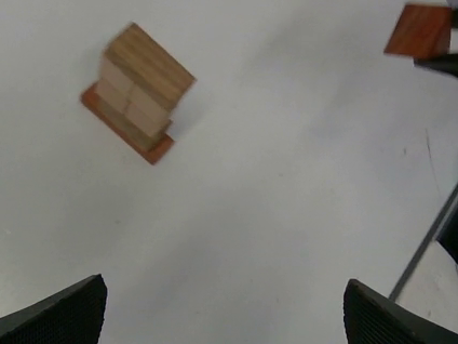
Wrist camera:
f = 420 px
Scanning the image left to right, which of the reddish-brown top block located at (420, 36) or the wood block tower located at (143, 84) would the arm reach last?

The reddish-brown top block.

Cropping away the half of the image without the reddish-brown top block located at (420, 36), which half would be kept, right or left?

Right.

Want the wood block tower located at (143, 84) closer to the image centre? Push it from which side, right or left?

Left.

